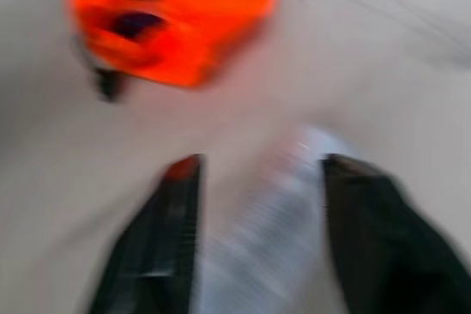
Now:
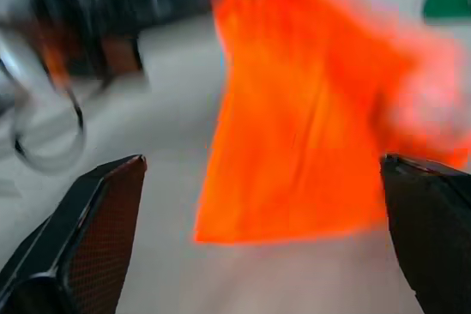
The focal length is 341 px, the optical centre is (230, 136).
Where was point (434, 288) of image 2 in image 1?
on the gripper
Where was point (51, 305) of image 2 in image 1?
on the gripper
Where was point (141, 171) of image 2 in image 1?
on the gripper
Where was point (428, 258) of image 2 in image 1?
on the gripper
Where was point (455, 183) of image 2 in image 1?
on the gripper
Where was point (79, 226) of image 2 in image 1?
on the gripper
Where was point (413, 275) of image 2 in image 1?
on the gripper
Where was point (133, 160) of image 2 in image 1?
on the gripper
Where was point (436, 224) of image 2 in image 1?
on the gripper
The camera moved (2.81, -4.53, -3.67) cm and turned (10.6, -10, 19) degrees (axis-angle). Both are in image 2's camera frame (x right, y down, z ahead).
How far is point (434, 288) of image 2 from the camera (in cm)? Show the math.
Same point in image 1: it moves with the camera, so can't triangulate
Depth by eye: about 7.2 cm
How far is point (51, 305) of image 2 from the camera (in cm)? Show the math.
Same point in image 1: it moves with the camera, so can't triangulate
Depth by eye: about 5.7 cm
